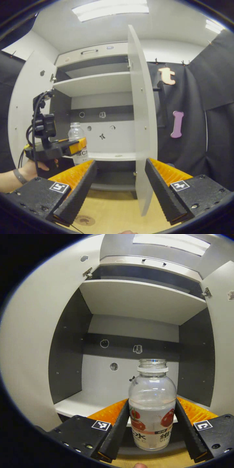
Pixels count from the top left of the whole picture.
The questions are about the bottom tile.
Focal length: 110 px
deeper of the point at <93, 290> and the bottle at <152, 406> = The point at <93, 290>
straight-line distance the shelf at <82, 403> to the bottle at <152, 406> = 31.8 centimetres
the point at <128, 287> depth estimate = 27.8 centimetres
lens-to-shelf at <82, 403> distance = 31.6 centimetres
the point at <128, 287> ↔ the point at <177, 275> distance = 24.5 centimetres
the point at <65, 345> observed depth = 30.6 centimetres
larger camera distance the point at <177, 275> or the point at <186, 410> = The point at <177, 275>
